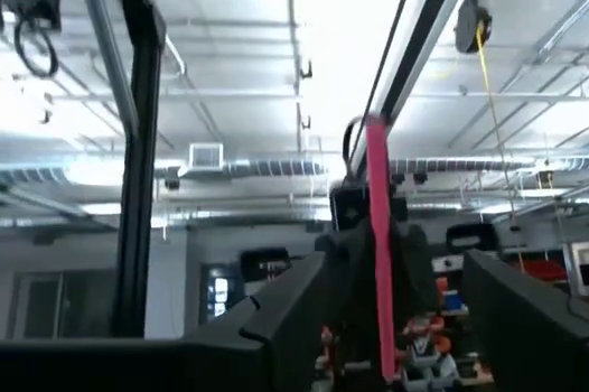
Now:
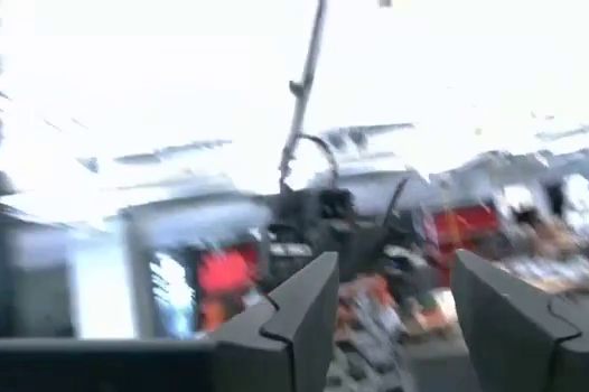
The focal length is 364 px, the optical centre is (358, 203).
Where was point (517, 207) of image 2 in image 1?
[583, 259]
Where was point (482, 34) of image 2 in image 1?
[556, 77]
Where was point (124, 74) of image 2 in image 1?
[210, 99]
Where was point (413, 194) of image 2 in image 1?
hidden
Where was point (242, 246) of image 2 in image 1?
hidden
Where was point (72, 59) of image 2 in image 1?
[168, 84]
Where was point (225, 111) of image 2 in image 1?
[293, 138]
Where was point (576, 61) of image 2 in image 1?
out of view
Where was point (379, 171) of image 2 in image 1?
[434, 208]
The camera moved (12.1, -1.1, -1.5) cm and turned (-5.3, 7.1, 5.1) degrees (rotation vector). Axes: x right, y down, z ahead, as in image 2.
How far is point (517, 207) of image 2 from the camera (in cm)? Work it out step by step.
In image 1: (583, 259)
Lens distortion: small
Corrected for the turn = (583, 259) rotated by (5.3, -7.1, -5.1) degrees = (526, 206)
Parallax in x = 526 - 517 = 9 px, too small to triangulate
Estimated depth: about 493.4 cm
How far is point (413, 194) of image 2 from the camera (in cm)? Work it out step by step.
In image 1: hidden, so can't triangulate
Estimated depth: about 533.9 cm
